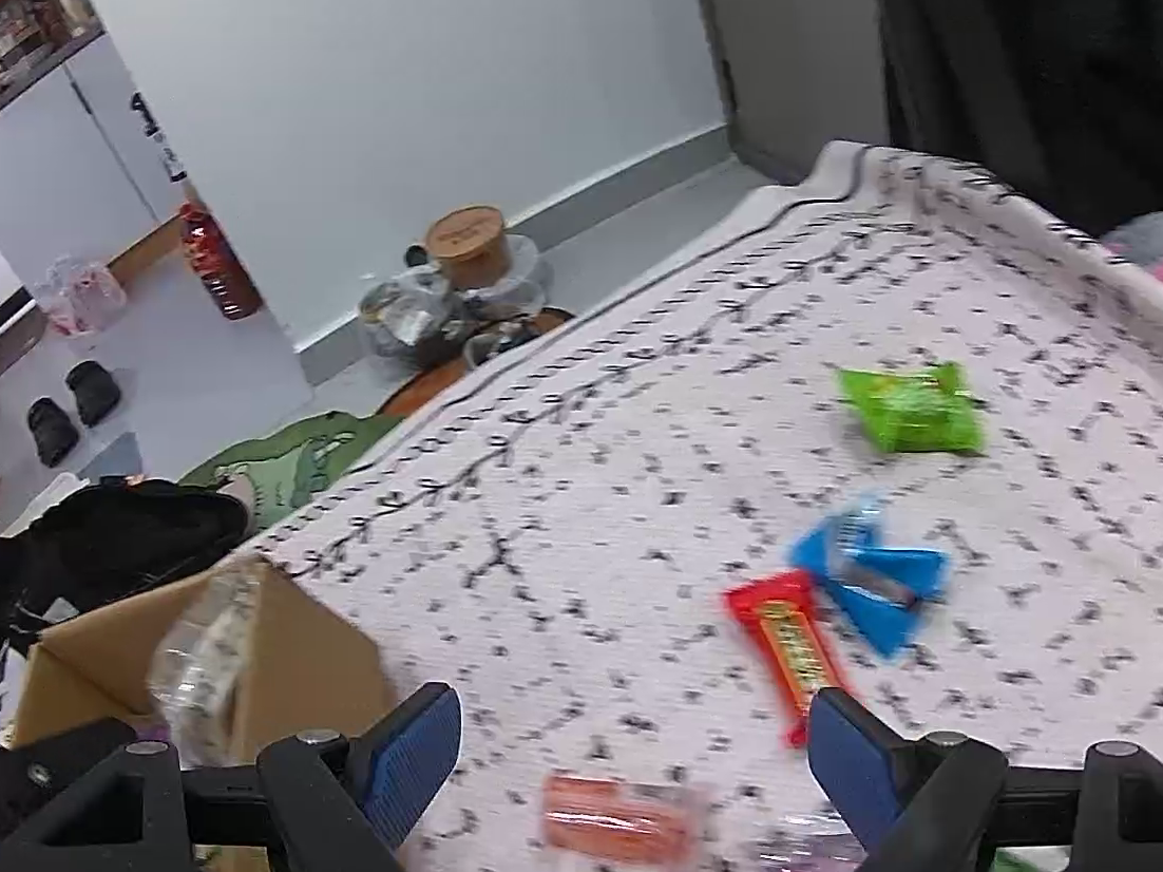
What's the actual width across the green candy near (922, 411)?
32 mm
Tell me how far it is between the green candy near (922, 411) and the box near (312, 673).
254 mm
